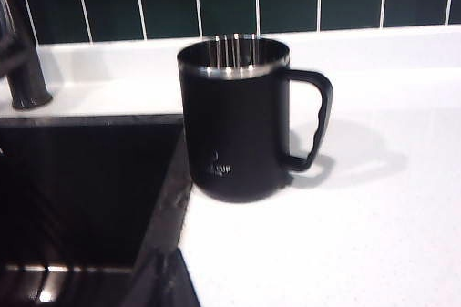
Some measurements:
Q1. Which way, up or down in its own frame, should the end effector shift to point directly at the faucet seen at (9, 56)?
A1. down

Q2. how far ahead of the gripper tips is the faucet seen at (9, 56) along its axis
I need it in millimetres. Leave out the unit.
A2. 365

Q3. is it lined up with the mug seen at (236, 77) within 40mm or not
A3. No

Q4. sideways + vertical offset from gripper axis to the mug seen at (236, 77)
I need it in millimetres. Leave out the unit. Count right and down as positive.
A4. 23, 50

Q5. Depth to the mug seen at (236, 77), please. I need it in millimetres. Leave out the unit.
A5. 281

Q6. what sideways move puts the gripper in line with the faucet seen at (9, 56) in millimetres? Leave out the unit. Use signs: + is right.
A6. -227

